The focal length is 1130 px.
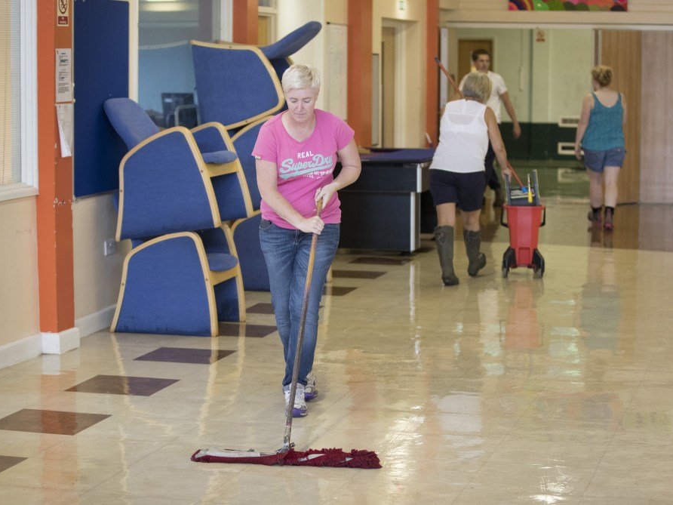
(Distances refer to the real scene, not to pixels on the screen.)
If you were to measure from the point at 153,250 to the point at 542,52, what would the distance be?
1425 centimetres

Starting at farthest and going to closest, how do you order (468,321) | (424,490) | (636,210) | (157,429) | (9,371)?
(636,210)
(468,321)
(9,371)
(157,429)
(424,490)

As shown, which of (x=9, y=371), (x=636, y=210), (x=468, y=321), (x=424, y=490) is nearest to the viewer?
(x=424, y=490)

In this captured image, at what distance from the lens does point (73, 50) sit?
602cm

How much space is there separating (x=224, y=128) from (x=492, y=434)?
9.74ft

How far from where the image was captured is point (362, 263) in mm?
9015

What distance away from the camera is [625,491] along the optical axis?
3792mm

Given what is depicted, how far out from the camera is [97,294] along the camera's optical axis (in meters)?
6.50

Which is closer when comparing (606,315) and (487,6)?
(606,315)

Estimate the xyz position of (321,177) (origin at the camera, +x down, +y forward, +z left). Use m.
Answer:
(-0.31, 4.59, 0.06)

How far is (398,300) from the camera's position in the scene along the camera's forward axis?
738 cm

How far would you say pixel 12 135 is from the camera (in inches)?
226

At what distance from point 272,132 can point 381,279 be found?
3788mm

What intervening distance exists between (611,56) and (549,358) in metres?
8.20

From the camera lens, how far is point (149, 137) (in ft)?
20.0

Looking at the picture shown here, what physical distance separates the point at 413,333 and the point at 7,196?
7.61 ft

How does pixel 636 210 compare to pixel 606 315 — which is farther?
pixel 636 210

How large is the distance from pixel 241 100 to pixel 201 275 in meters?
1.56

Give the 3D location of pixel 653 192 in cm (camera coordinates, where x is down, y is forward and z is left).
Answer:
(-71, 1345, -379)

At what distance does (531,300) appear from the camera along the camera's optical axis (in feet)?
24.1

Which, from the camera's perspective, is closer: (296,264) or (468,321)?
(296,264)

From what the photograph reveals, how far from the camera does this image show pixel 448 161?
7.81m

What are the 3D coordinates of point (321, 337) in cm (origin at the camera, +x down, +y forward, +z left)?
(47, 631, 8)
